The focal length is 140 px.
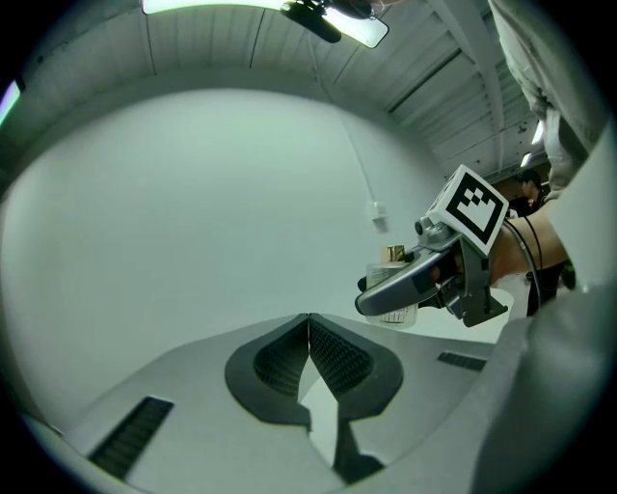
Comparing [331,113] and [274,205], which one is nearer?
[274,205]

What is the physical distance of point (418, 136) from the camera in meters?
1.349

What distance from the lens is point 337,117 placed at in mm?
749

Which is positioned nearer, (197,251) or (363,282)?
(363,282)

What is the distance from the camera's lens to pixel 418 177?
1.038 meters

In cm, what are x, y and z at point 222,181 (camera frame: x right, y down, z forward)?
(-31.2, -23.3, 45.6)

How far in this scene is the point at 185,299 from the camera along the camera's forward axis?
0.366m

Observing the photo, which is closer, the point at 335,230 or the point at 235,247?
the point at 235,247

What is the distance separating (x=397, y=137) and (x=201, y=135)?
4.930 feet

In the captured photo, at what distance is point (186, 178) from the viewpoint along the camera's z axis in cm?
40.5

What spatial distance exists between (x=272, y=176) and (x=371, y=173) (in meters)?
0.576

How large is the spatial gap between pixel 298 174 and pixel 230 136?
33.8cm

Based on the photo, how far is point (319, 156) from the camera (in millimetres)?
629

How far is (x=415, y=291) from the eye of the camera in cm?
11.1

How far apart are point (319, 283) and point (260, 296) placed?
221mm

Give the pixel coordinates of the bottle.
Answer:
(397,315)

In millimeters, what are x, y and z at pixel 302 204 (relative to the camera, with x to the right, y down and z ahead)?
(-25, -167, 561)

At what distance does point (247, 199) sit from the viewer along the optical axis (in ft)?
1.586
